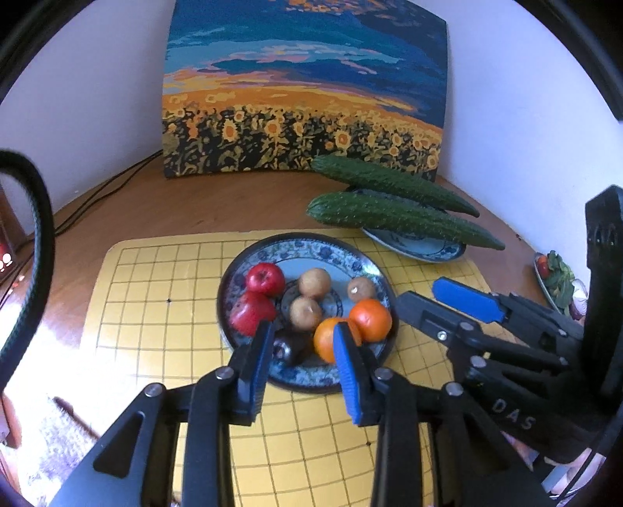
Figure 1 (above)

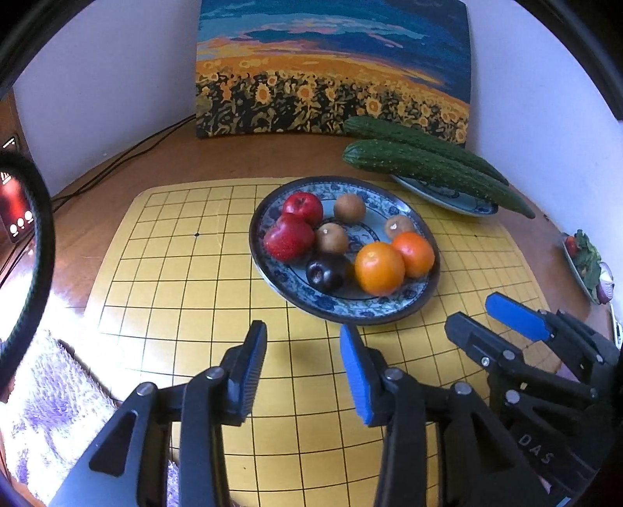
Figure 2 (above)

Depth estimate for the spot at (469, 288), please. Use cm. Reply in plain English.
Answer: The spot at (469, 288) sits about 17.1 cm away.
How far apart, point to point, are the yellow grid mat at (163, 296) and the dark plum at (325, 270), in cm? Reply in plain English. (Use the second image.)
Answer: It comes to 11.2 cm.
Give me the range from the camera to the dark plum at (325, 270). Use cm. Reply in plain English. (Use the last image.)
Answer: It's 13.6 cm away.
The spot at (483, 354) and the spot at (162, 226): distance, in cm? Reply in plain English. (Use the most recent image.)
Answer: approx 25.0 cm
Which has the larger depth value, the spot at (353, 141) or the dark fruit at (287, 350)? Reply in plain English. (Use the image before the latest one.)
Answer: The spot at (353, 141), it's more distant.
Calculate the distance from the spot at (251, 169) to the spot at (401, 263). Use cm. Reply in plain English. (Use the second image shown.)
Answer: It's about 19.9 cm.
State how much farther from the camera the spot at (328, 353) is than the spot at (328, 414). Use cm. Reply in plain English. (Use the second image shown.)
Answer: Approximately 2.3 cm.
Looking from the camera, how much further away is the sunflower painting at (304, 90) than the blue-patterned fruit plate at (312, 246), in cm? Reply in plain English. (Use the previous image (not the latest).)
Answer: Around 4.8 cm deeper.
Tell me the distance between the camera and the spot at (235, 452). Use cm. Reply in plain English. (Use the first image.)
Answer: Close to 11.8 cm.
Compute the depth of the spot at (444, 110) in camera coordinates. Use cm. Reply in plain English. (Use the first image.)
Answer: I'd estimate 33.0 cm.
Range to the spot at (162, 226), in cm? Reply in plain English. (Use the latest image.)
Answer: It's 18.5 cm away.
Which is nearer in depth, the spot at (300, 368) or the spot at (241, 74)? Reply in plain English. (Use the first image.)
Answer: It's the spot at (300, 368).
